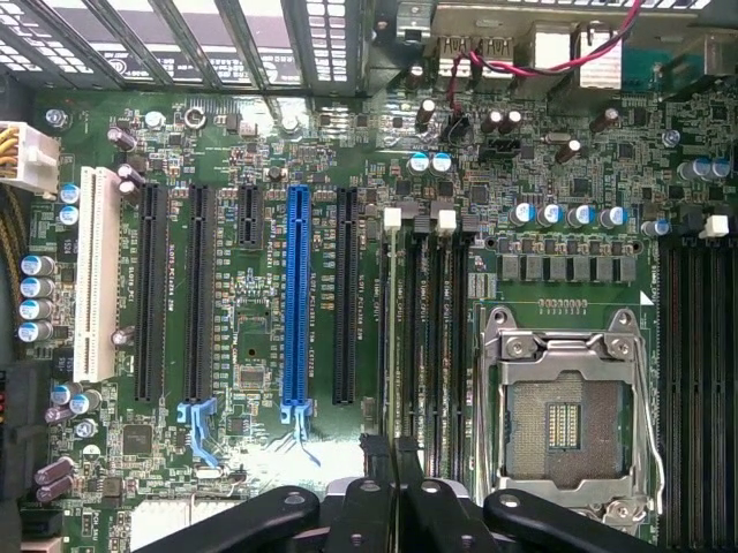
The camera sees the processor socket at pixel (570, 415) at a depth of 19.6cm.
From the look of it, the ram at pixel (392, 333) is 19.1cm from the camera.
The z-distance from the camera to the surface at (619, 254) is 20.2cm.
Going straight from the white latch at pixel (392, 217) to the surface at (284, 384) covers 8.1cm.
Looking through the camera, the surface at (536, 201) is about 20.1cm away.
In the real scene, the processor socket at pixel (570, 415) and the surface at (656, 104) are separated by 14.6cm, point to point.
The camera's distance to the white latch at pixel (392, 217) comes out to 18.0cm.
